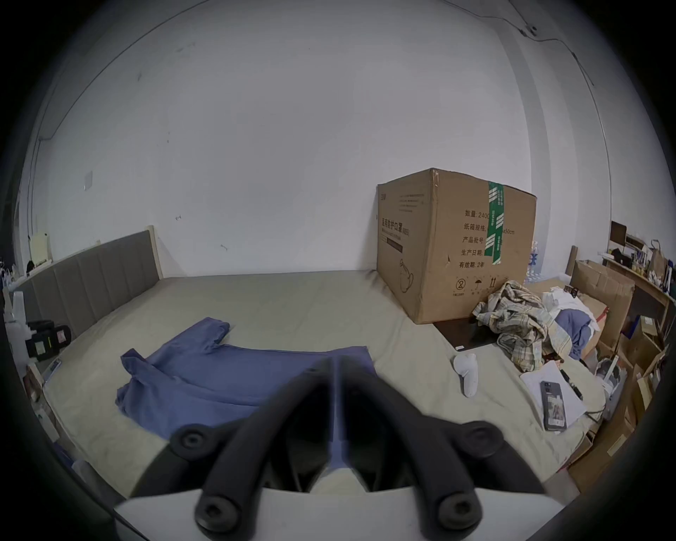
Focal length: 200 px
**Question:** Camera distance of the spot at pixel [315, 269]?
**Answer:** 1176 mm

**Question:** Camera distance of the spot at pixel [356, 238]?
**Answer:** 1138 mm

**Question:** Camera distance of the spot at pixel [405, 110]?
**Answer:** 875 mm

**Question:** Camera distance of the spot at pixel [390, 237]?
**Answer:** 902 mm

